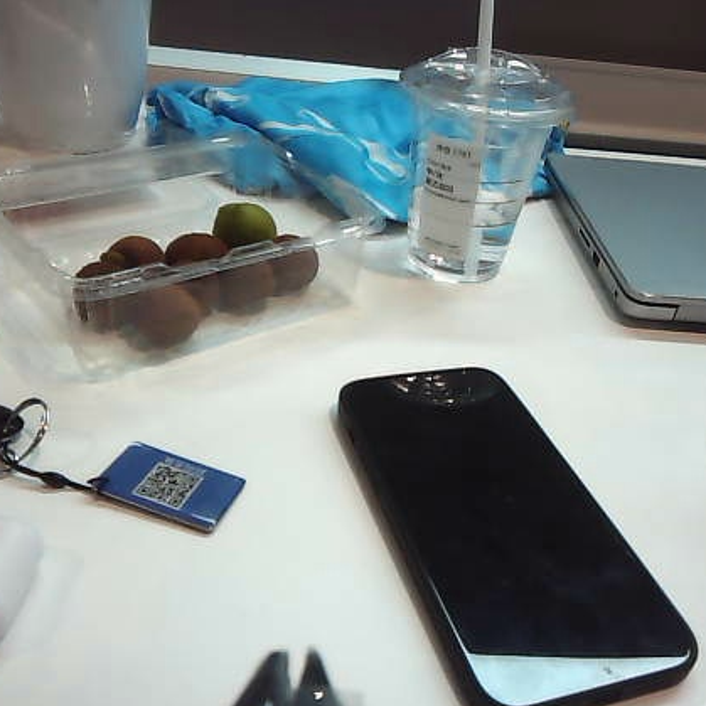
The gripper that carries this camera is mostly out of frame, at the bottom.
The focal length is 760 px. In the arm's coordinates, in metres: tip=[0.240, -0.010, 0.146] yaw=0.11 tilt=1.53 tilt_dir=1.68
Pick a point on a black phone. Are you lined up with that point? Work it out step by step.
Black phone: at (509, 534)
Spot straight below the gripper: below the image
Offset right in the image ~ 0.067 m
Offset up in the image ~ 0.146 m
Image right, in the arm's axes = (cos(yaw), sin(yaw)) = (cos(0.11), sin(0.11)) = (0.994, 0.110)
Image up, in the arm's axes = (-sin(yaw), cos(yaw)) = (-0.110, 0.994)
Move = offset right * image right + offset up * image up = 0.067 * (0.994, 0.110) + 0.146 * (-0.110, 0.994) = (0.051, 0.152) m
New position = tip + move = (0.240, -0.010) + (0.051, 0.152) = (0.291, 0.142) m
Distance to move = sqrt(0.051**2 + 0.152**2) = 0.160 m
Lined up (within 0.02 m)? 0.160 >= 0.02, so no
